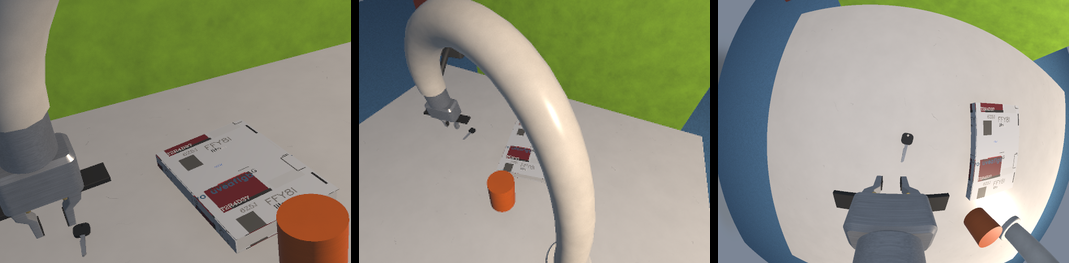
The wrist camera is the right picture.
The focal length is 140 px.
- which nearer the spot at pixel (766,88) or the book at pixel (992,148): book at pixel (992,148)
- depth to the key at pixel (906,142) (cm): 23.3
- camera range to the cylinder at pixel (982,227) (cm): 18.4
